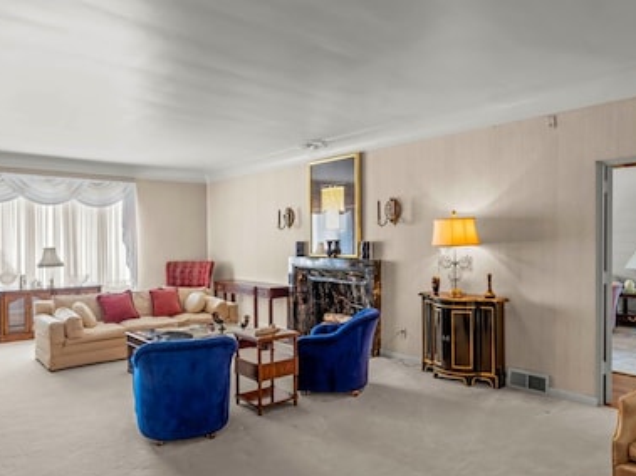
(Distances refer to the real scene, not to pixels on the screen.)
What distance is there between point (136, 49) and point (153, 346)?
2075mm

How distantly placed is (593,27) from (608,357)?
2779 millimetres

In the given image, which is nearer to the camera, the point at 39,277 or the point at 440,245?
the point at 440,245

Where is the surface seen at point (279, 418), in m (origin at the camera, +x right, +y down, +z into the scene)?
(-0.31, 1.49, 4.12)

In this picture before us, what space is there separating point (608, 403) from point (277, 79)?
4.00 meters

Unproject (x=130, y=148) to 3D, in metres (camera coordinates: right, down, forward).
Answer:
(-2.64, -1.27, 7.12)

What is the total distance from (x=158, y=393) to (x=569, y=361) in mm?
3538

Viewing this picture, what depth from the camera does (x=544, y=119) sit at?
462 cm

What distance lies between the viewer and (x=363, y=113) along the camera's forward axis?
17.2 ft

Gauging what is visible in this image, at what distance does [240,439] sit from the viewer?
12.1 feet

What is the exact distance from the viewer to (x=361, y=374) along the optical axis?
15.6 ft

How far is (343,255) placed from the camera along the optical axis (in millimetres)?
6645

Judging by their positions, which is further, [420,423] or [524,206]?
[524,206]

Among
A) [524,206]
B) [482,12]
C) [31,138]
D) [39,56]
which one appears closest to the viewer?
[482,12]

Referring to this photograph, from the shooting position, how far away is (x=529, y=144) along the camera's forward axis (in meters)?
4.75

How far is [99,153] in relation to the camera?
755 centimetres

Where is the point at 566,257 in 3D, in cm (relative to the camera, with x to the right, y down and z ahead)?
(228, 18, 446)

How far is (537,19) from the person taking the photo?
2955mm

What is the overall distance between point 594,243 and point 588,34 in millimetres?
1861

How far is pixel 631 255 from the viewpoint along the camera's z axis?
8930 millimetres

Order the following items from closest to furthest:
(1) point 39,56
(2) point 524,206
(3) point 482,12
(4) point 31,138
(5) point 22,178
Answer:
(3) point 482,12 < (1) point 39,56 < (2) point 524,206 < (4) point 31,138 < (5) point 22,178

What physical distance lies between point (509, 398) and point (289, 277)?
381 centimetres

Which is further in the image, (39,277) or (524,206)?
(39,277)
